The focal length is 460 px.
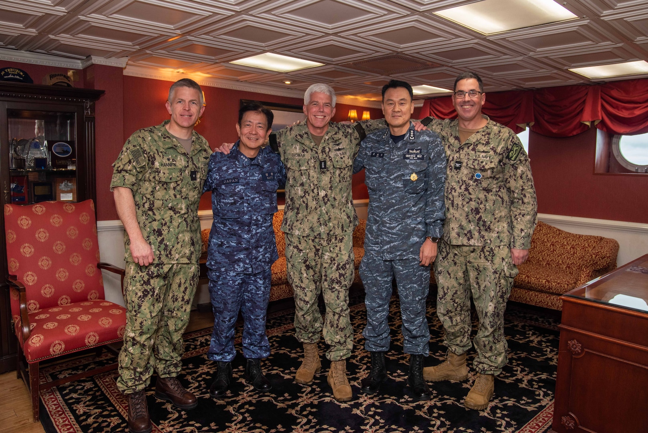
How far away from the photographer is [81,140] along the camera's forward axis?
13.3 ft

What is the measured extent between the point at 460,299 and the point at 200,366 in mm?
1962

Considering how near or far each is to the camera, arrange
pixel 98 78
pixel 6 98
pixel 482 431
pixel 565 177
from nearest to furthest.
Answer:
pixel 482 431 → pixel 6 98 → pixel 98 78 → pixel 565 177

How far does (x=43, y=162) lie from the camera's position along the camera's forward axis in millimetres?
3910

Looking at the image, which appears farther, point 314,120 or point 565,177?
point 565,177

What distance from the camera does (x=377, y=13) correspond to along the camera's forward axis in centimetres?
289

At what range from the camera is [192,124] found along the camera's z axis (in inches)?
106

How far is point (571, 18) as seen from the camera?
9.78 feet

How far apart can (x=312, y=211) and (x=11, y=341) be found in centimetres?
267

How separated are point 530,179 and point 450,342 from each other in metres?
1.22

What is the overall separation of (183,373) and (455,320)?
6.46 ft

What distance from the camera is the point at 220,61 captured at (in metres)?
4.33

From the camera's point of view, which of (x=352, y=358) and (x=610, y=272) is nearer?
(x=610, y=272)

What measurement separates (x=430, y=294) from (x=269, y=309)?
2061 mm

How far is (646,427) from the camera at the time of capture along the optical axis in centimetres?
217

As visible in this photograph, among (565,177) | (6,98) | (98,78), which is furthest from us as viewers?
(565,177)

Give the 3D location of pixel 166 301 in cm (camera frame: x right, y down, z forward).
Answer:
(-93, 50, 271)

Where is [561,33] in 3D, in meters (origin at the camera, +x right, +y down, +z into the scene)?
(1.68, -1.30, 3.25)

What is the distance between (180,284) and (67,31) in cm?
213

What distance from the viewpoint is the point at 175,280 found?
2.71 m

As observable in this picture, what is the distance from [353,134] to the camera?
3016mm

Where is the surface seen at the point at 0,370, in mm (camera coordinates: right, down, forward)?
(-2491, 1184, 3527)

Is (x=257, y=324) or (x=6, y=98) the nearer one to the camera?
(x=257, y=324)
